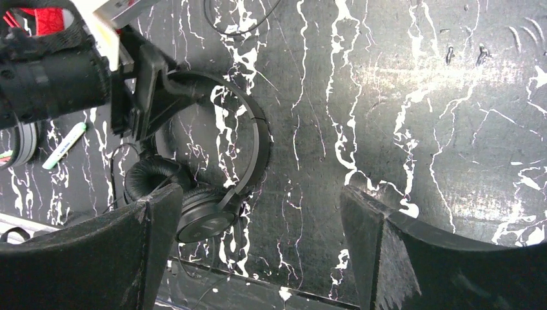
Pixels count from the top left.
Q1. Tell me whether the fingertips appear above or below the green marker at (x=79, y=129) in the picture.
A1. The fingertips appear below the green marker at (x=79, y=129) in the picture.

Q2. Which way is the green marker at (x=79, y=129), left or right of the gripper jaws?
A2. Should be left.

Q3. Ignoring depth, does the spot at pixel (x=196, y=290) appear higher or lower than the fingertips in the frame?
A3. In the frame, the spot at pixel (x=196, y=290) appears lower than the fingertips.

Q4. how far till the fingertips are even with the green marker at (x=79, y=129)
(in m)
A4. 0.212 meters forward.

